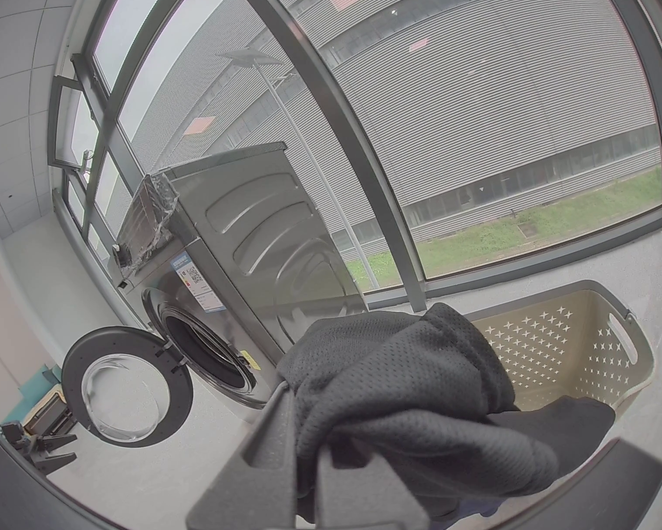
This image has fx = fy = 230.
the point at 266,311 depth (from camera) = 37.3 cm.
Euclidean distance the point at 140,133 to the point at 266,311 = 172.1 cm.
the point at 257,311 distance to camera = 35.7 cm.
